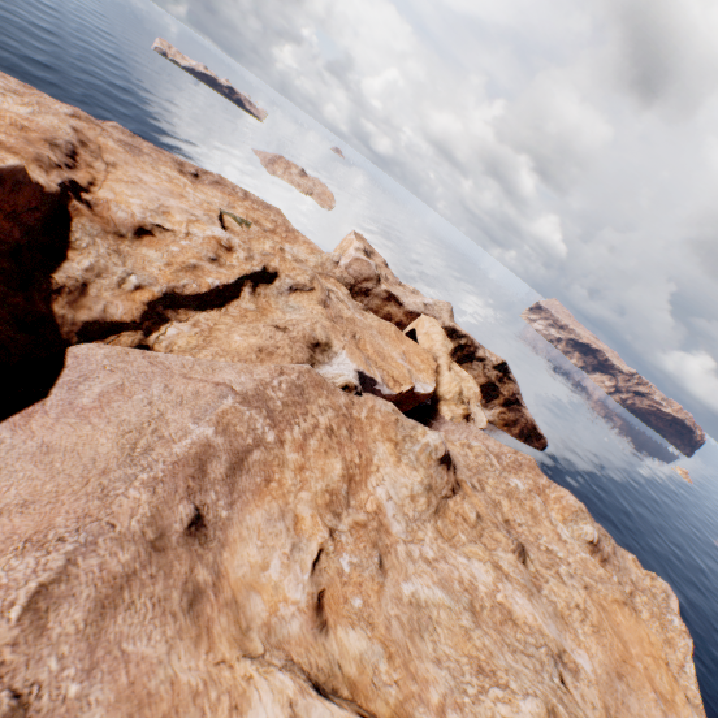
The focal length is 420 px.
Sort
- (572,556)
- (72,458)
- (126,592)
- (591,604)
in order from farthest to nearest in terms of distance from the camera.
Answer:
(572,556) → (591,604) → (72,458) → (126,592)

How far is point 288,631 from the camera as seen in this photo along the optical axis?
16.5 m

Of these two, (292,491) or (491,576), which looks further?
(491,576)

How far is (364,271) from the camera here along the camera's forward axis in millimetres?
63974

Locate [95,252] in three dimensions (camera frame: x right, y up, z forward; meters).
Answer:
(-17.05, 6.90, 26.71)

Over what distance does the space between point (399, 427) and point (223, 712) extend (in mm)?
20898

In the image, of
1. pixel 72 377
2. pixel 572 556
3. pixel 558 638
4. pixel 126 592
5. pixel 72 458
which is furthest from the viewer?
pixel 572 556

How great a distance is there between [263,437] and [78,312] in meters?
12.8

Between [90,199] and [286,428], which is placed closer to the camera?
[286,428]

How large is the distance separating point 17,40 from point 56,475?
325 ft

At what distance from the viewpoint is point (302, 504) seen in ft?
68.4

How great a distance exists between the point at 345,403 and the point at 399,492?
6.79 m

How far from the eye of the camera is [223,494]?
18.0 metres

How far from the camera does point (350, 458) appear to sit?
26.0 metres

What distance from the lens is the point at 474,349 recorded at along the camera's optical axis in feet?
237

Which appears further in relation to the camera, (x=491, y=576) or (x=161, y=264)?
(x=161, y=264)

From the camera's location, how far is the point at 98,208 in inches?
1185

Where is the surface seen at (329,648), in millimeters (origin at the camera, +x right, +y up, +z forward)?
(-1138, -11252, 16800)

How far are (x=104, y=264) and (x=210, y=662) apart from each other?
23.5 meters

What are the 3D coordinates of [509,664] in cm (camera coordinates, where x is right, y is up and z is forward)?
(704, -1423, 2017)

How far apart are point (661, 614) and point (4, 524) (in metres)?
56.9

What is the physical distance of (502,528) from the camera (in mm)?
31593

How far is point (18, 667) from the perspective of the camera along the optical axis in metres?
10.6
